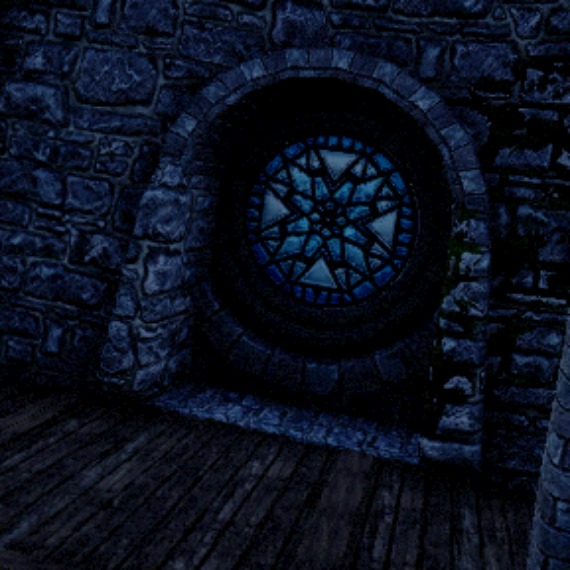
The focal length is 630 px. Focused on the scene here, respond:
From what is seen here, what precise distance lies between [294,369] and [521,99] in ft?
12.7

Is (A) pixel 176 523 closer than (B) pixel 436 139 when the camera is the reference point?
Yes

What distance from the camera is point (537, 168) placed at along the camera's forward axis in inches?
224

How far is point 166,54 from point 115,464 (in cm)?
398

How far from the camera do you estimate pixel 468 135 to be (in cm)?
576

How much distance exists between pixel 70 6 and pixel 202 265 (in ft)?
10.4

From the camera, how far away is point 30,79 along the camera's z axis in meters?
6.94

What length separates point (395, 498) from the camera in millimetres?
5692

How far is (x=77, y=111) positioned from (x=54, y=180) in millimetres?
789

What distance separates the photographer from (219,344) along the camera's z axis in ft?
25.1

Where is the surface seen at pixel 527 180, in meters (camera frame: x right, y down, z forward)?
(2.31, -1.01, 5.73)

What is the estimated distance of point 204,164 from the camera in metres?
6.92

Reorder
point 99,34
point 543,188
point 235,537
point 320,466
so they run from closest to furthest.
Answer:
point 235,537 < point 543,188 < point 320,466 < point 99,34

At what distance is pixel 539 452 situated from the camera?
19.8ft

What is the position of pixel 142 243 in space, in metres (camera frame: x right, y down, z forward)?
(-1.41, -0.46, 6.54)

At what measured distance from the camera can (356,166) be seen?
7262 millimetres

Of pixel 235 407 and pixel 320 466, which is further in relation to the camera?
pixel 235 407

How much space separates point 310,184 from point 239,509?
146 inches

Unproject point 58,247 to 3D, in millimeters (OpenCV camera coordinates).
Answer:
(-2415, -459, 7083)

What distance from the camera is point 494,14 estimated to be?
18.4 ft

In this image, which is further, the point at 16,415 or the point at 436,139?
the point at 16,415

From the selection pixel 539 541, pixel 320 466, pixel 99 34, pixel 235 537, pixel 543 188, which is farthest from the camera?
pixel 99 34

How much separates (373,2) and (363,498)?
15.0ft
